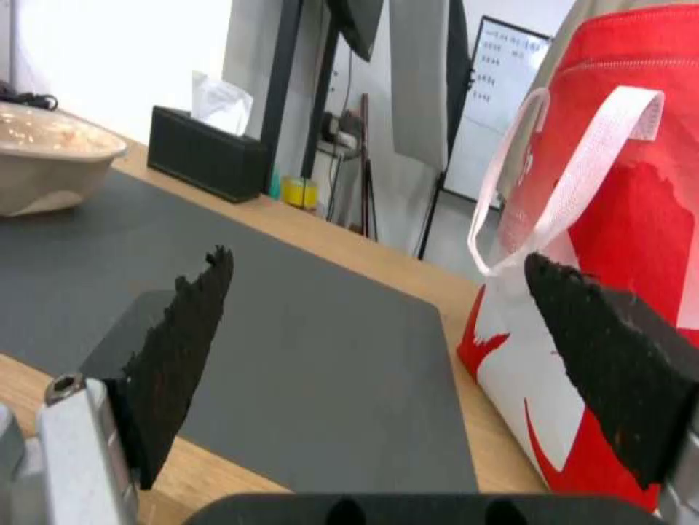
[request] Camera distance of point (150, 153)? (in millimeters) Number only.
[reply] 764
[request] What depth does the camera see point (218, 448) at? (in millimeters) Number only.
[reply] 270
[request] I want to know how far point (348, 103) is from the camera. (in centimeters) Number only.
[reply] 286.2
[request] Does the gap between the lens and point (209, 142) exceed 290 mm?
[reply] Yes
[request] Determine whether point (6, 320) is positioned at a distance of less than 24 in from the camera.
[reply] Yes
